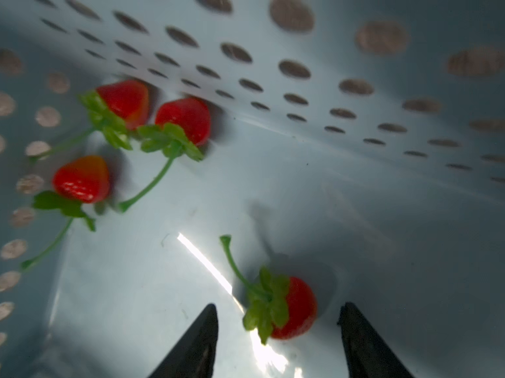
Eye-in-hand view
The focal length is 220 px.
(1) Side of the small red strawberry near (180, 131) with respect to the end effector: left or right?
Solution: left
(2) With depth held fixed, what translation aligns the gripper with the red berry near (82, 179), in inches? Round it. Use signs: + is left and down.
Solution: [+4, -2]
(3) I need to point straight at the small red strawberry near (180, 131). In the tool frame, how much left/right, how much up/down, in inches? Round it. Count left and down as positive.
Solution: [+2, -3]
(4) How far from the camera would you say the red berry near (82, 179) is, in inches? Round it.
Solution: 4
